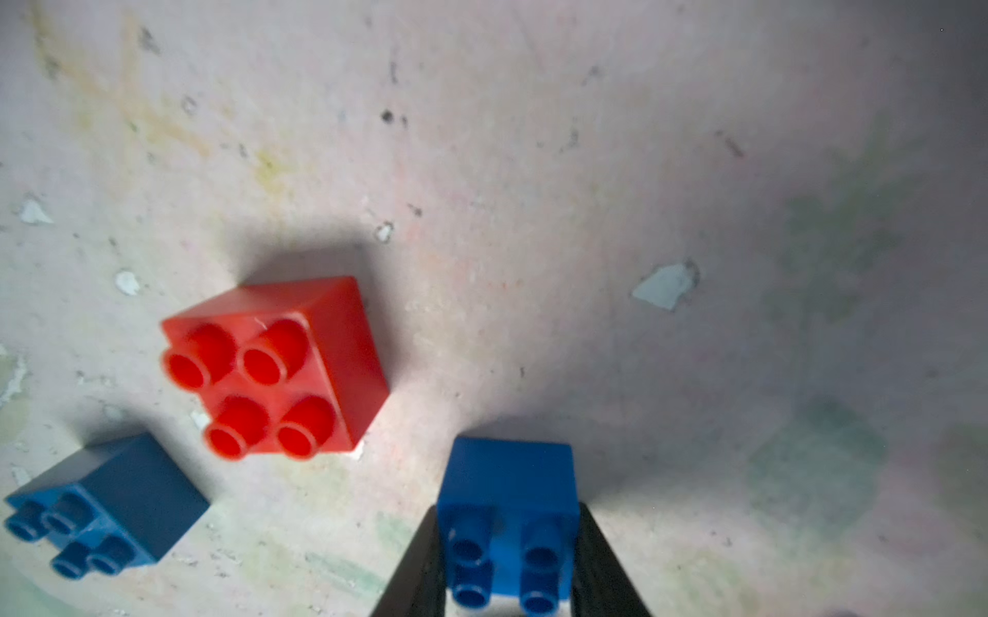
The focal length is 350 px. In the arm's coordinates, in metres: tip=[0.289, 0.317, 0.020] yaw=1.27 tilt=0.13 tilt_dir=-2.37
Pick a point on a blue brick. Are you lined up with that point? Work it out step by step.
Blue brick: at (508, 487)
Spot straight below the gripper: (500, 515)
Offset right in the image ≈ 0.003 m
Offset up in the image ≈ 0.019 m
Image right, in the arm's axes = (cos(yaw), sin(yaw)) = (cos(1.27), sin(1.27)) = (0.296, 0.955)
Image up, in the arm's axes = (-sin(yaw), cos(yaw)) = (-0.955, 0.296)
Move = offset right · image right + offset up · image up = 0.003 · (0.296, 0.955) + 0.019 · (-0.955, 0.296) = (-0.017, 0.008) m
New position = tip + move = (0.289, 0.317) + (-0.017, 0.008) = (0.272, 0.325) m
Distance to move = √((-0.017)² + 0.008²) = 0.019 m
Lined up (within 0.02 m)? 0.019 < 0.02, so yes
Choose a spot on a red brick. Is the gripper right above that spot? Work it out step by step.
Red brick: at (277, 367)
Spot straight below the gripper: (500, 515)
Offset right in the image ≈ -0.044 m
Offset up in the image ≈ 0.048 m
Image right, in the arm's axes = (cos(yaw), sin(yaw)) = (cos(1.27), sin(1.27)) = (0.296, 0.955)
Image up, in the arm's axes = (-sin(yaw), cos(yaw)) = (-0.955, 0.296)
Move = offset right · image right + offset up · image up = -0.044 · (0.296, 0.955) + 0.048 · (-0.955, 0.296) = (-0.059, -0.028) m
New position = tip + move = (0.289, 0.317) + (-0.059, -0.028) = (0.230, 0.289) m
Distance to move = √((-0.059)² + (-0.028)²) = 0.065 m
Lined up (within 0.02 m)? 0.065 ≥ 0.02, so no
